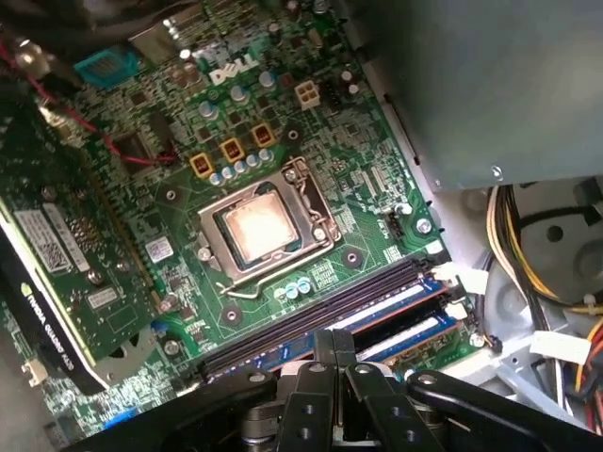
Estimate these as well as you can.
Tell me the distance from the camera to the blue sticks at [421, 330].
Depth: 7.3 inches.
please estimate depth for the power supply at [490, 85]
The camera is 4.7 inches from the power supply at [490, 85].
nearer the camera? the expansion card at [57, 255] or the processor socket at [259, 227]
The expansion card.
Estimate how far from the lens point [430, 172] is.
About 8.0 inches from the camera.
